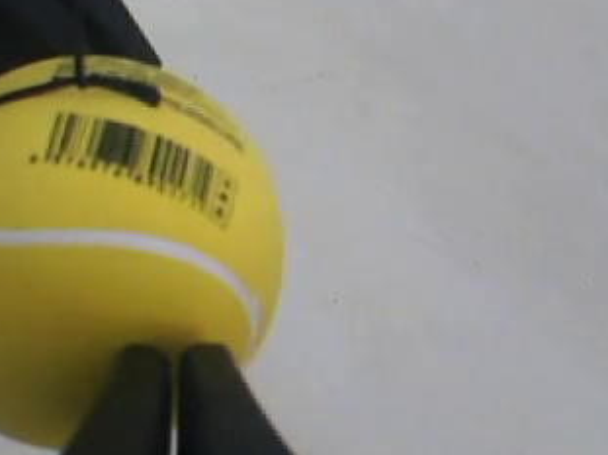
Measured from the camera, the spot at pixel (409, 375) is 33.1 cm away.
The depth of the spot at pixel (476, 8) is 46.9 cm.
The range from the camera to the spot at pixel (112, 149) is 11.2 cm.
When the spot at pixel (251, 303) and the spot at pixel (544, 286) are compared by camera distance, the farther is the spot at pixel (544, 286).
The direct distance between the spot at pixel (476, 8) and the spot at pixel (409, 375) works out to 21.2 cm.
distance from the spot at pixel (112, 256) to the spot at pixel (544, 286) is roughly 27.4 cm
